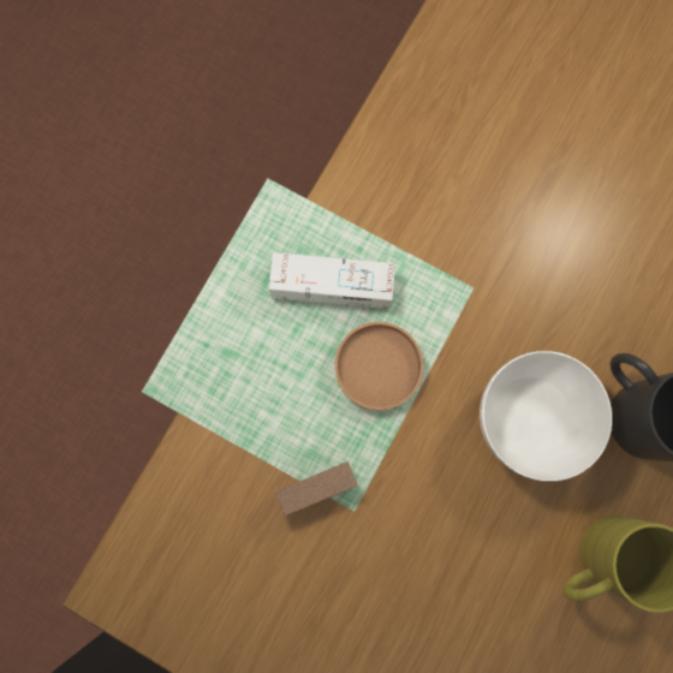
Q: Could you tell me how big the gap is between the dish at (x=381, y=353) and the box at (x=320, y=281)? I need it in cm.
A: 1.8 centimeters
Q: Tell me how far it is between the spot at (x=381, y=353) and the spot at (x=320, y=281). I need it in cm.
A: 10.1 centimeters
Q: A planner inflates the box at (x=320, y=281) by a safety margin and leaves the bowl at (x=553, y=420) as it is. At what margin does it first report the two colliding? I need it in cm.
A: 12.4 centimeters
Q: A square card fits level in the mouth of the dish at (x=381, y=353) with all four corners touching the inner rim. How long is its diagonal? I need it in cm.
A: 8.5 centimeters
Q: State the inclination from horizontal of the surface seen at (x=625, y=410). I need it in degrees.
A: 89°
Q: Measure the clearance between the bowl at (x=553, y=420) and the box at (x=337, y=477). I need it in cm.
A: 13.1 centimeters
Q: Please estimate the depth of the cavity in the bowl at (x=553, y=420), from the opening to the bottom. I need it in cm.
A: 5.9 centimeters
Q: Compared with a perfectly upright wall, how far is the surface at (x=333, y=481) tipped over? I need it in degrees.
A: 90°
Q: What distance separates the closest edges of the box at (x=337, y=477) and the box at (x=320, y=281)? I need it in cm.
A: 16.3 centimeters
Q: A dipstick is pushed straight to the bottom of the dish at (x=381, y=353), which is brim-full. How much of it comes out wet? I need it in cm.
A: 1.5 centimeters
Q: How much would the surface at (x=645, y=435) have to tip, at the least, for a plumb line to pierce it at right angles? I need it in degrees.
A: 90°
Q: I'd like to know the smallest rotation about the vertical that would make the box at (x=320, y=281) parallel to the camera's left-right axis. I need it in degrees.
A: 5°
